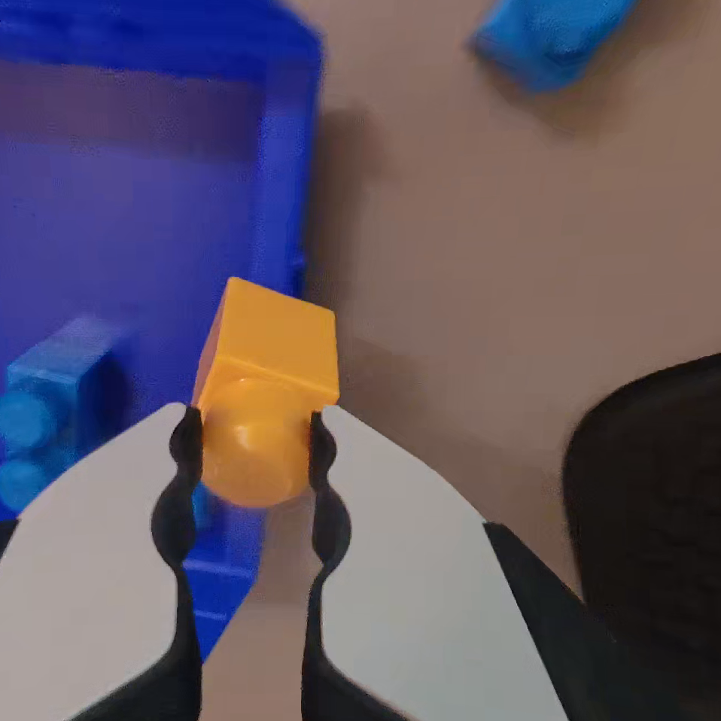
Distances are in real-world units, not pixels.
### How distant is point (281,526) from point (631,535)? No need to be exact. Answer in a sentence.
I'd say 16 cm.

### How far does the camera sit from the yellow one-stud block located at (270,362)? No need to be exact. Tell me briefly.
About 14 cm from the camera.

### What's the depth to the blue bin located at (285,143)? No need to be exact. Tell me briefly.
Depth: 20 cm.

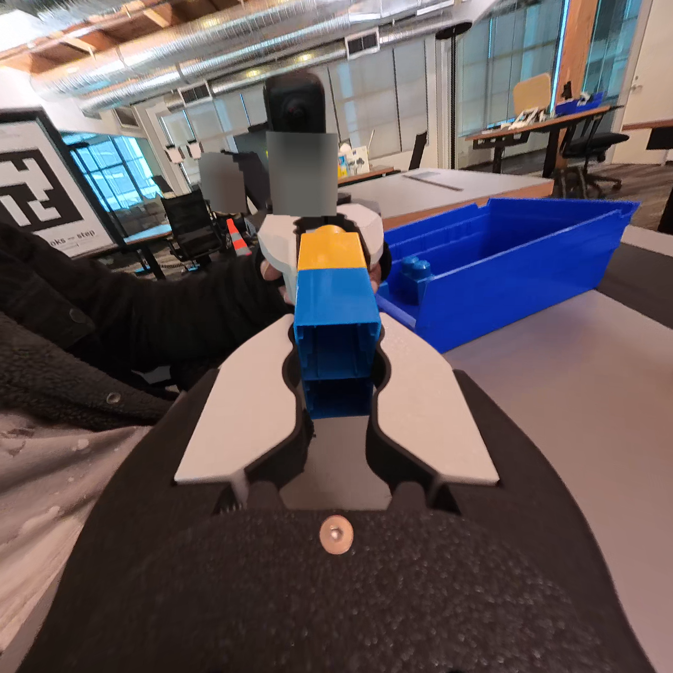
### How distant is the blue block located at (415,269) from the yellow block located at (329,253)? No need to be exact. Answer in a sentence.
I'd say 31 cm.

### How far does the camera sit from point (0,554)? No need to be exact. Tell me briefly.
About 21 cm from the camera.

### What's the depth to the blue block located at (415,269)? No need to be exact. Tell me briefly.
Depth: 41 cm.

